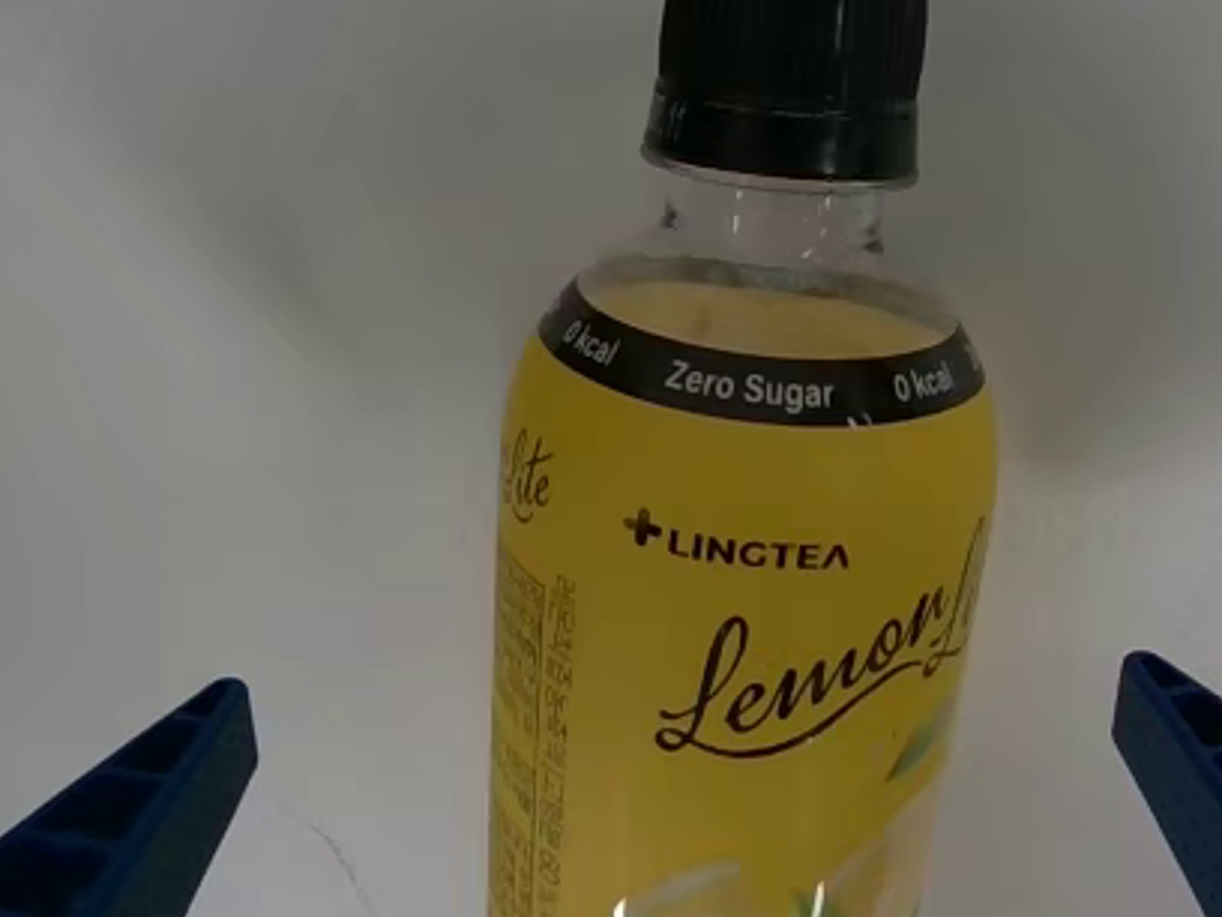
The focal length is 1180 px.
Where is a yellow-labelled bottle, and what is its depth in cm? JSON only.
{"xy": [747, 750], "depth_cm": 13.2}
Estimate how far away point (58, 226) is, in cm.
21.0
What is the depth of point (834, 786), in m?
0.136
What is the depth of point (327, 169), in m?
0.192
